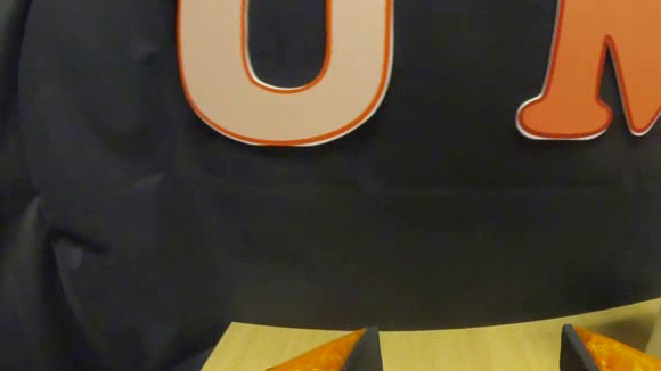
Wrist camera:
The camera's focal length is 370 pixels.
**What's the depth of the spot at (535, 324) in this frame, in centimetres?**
About 50.7 cm from the camera.

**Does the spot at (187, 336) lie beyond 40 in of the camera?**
No

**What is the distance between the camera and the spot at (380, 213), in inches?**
Around 17.4 in.

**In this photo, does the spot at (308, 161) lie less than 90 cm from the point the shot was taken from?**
Yes

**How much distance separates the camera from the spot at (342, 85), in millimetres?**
Depth: 371 mm.

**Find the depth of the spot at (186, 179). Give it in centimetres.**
Approximately 48.5 cm.

